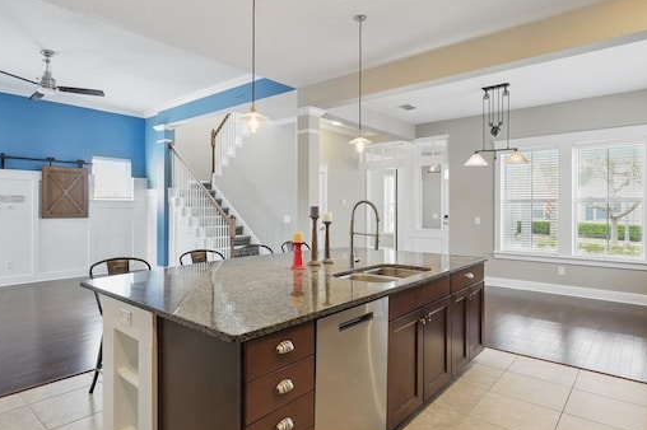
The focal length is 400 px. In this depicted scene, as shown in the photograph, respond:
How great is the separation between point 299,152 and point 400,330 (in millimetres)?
3384

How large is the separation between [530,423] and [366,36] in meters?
3.32

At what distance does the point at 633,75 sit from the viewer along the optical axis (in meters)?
5.06

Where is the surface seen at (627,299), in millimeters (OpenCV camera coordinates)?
(4248, 1181, 5836)

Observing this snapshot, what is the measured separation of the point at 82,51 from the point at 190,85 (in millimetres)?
1766

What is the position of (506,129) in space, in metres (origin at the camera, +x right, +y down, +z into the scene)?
(3.05, -1.45, 6.81)

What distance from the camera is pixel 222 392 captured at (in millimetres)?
1535

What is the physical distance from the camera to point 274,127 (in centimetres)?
749

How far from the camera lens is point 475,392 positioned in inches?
119

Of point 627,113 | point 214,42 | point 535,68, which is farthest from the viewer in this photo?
point 627,113

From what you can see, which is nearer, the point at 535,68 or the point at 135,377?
the point at 135,377

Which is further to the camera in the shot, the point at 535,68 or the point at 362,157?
the point at 362,157

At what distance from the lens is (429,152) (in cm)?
780

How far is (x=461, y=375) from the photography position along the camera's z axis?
3292mm

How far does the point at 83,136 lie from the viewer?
7.33m

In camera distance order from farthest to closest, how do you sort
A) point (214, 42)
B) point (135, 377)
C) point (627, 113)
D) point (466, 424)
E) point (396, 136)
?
1. point (396, 136)
2. point (627, 113)
3. point (214, 42)
4. point (466, 424)
5. point (135, 377)

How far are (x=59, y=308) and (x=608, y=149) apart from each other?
26.0 ft

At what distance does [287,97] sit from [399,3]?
2570 mm

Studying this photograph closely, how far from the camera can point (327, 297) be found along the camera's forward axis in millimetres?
2026

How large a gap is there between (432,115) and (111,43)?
5.02m

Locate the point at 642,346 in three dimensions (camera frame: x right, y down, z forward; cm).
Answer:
(306, 126, 401)

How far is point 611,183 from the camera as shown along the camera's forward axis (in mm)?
6010

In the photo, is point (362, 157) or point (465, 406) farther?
point (362, 157)
